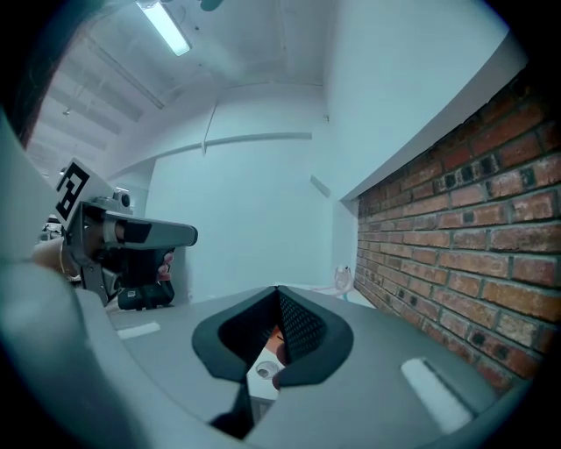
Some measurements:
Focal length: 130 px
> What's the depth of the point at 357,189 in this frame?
0.714 meters
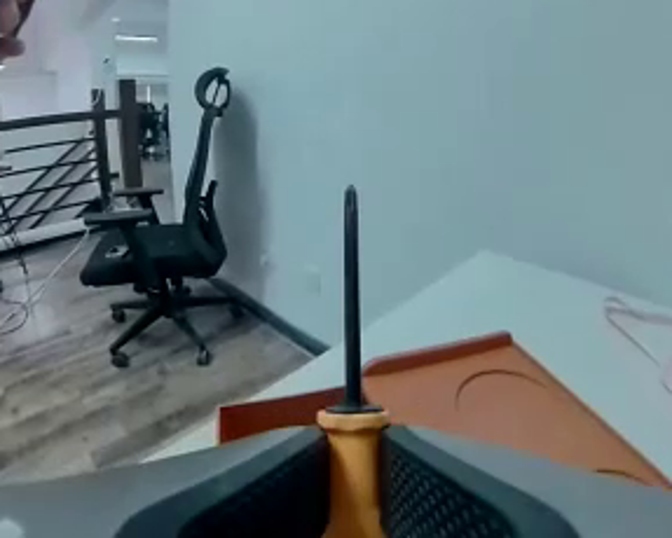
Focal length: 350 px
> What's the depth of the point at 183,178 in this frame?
1.964 meters
